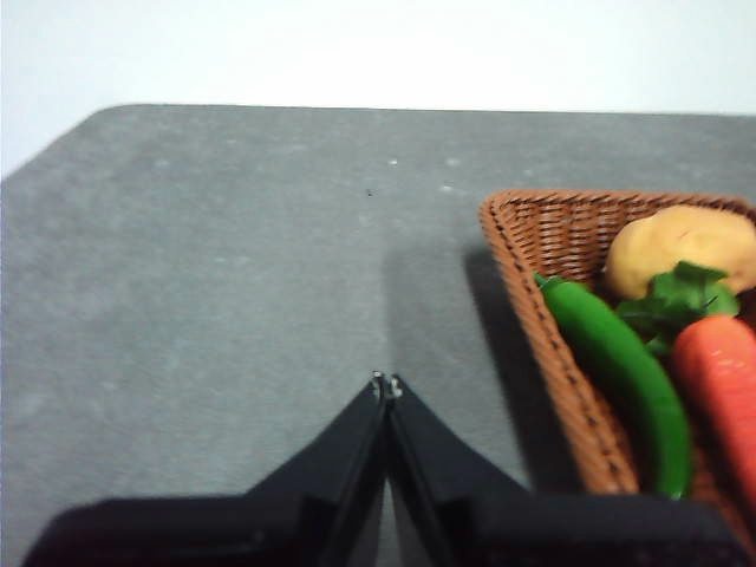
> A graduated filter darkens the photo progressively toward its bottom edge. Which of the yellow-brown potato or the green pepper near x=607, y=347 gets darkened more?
the green pepper
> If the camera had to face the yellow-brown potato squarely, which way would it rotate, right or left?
right
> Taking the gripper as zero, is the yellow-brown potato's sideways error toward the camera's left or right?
right
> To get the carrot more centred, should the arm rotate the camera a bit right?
yes
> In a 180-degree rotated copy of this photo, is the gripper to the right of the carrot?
yes
